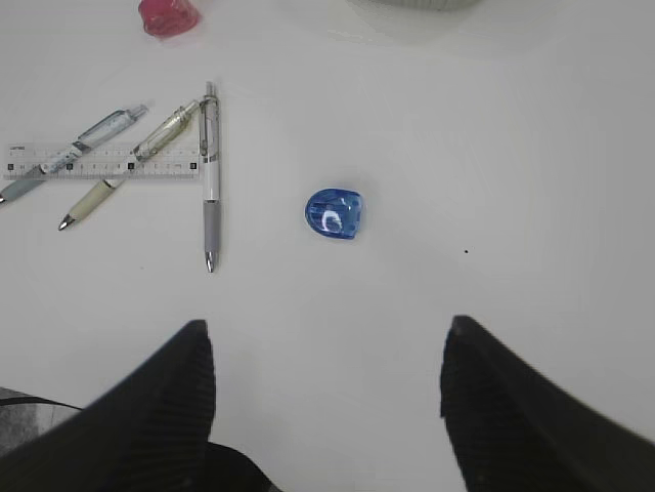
The glossy blue oval pencil sharpener is approximately 40 mm in width.
The distance of the glossy blue oval pencil sharpener at pixel [333, 212] from the white pen at pixel [210, 133] is about 117 mm.
